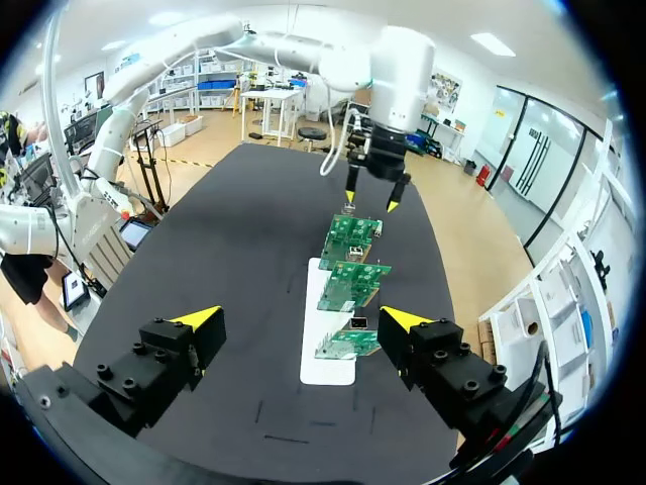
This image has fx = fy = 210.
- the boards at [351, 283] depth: 10 inches
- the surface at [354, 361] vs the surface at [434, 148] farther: the surface at [434, 148]
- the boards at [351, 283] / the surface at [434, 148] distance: 178 inches
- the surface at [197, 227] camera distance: 16 inches
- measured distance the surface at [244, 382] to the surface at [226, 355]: 2 inches
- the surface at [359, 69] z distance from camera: 11 inches
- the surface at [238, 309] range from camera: 12 inches
